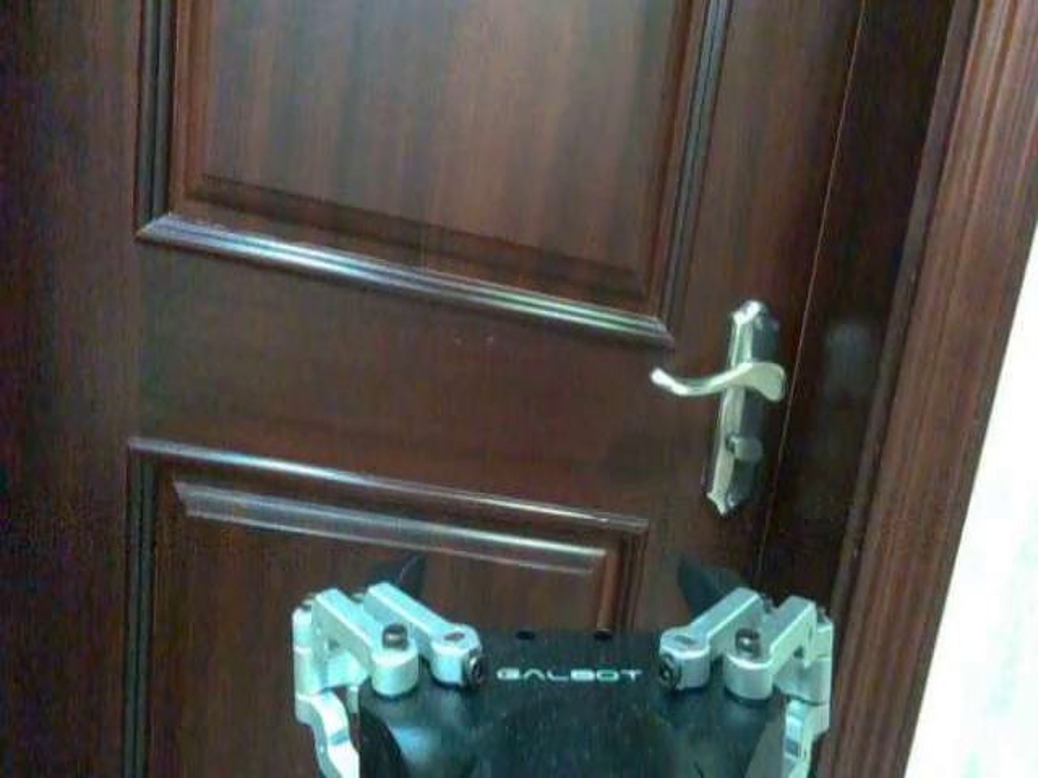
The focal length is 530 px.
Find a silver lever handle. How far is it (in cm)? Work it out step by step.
Position in the image: (763, 376)
Endpoints: (652, 381), (784, 381)
Apparent size = 784 - 652 = 132 px
Physical size ≈ 11.6 cm
Distance = focal length * physical size / apparent size = 530 * 11.6 / 132 = 46.6 cm
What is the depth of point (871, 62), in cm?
45.3
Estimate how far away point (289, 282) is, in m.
0.46
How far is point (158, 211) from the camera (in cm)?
43.9
